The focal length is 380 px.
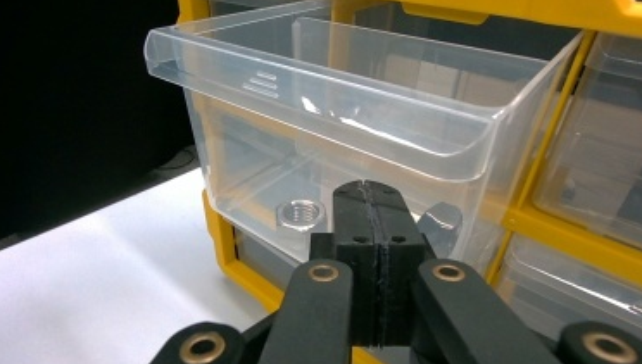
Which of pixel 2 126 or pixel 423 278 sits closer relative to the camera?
pixel 423 278

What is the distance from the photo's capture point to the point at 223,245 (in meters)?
0.39

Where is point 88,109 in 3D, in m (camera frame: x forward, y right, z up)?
(1.275, -0.775, 0.242)

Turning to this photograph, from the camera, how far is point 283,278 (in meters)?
0.36

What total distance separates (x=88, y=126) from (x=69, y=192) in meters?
0.24

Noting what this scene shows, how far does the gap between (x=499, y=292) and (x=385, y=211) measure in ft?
0.47

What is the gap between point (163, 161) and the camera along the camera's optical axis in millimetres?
1627

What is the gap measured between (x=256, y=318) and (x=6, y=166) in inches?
46.19

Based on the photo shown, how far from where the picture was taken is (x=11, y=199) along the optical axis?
1177mm

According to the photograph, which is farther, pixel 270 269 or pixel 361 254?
pixel 270 269

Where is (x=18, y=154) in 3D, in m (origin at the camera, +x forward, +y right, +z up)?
(1.152, -0.912, 0.083)

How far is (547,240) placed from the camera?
174 mm

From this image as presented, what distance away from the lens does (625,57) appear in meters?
0.13

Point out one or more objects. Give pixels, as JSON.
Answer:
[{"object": "metal nut", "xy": [301, 214]}]

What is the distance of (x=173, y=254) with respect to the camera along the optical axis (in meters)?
0.45

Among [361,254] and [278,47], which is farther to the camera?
[278,47]

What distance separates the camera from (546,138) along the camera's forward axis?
6.28 inches

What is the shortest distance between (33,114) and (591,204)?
1.41 metres
